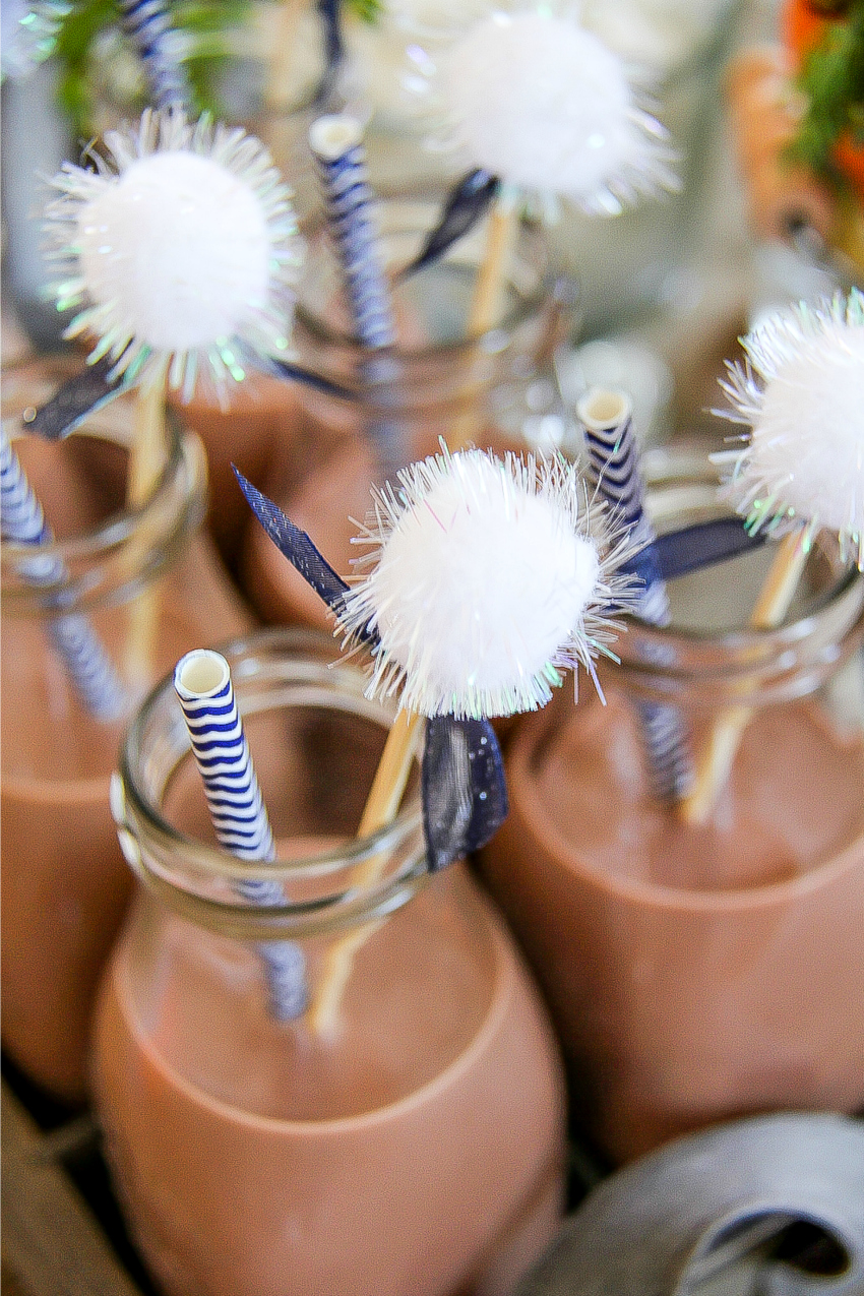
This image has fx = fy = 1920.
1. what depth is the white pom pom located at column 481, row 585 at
26.3 centimeters.
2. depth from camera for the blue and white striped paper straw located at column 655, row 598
32.6 centimeters.
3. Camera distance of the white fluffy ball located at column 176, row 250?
31.3 centimeters.
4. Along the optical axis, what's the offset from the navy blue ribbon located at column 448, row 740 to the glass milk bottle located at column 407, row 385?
10.0 centimeters.
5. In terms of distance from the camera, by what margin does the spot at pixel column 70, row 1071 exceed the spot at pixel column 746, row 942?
5.5 centimeters.
